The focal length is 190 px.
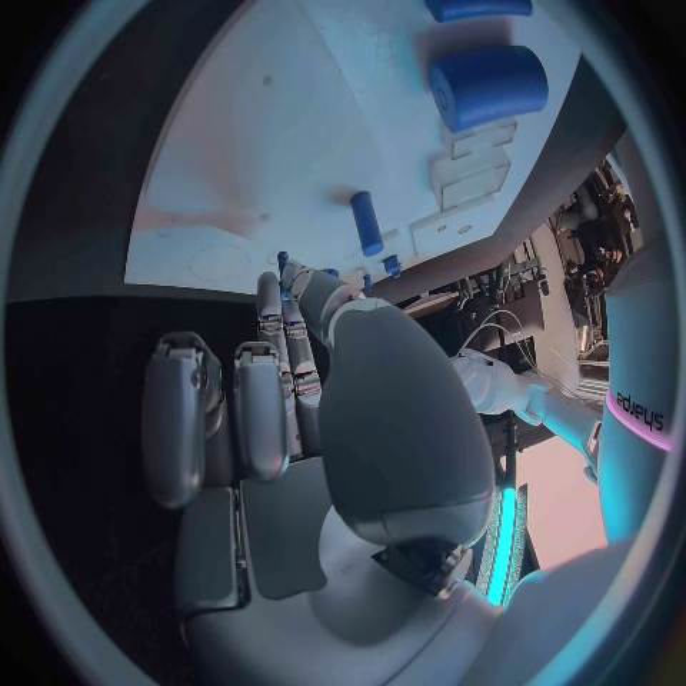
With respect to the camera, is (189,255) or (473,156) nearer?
(473,156)

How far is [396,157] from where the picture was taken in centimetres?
11.1

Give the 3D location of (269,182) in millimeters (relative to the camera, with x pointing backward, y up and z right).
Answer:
(-104, 84, -44)

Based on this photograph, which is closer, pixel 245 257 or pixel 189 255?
pixel 189 255

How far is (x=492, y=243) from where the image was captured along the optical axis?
1.098ft

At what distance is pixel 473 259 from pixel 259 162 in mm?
546

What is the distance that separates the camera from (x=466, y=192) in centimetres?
13.1

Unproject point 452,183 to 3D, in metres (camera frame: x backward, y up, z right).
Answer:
(-0.117, 0.101, 0.091)

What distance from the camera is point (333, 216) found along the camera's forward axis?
0.512 feet

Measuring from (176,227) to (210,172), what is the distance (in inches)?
1.99

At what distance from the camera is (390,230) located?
210 millimetres

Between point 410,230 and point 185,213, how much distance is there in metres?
0.23

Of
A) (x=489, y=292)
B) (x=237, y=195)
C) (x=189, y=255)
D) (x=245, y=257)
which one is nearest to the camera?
(x=237, y=195)

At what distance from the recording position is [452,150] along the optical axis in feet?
0.31

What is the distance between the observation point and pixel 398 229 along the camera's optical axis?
0.681 feet

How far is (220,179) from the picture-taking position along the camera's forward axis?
0.283ft

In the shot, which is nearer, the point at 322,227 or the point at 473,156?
the point at 473,156

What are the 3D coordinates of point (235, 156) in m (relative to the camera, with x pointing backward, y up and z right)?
(-0.078, 0.082, -0.057)

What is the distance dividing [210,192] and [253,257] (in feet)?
0.29

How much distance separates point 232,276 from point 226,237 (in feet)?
0.23

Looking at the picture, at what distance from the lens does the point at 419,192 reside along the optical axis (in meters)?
0.15

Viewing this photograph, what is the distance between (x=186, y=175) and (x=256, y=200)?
51mm

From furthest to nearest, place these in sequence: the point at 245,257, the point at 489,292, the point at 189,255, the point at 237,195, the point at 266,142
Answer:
the point at 489,292 → the point at 245,257 → the point at 189,255 → the point at 237,195 → the point at 266,142
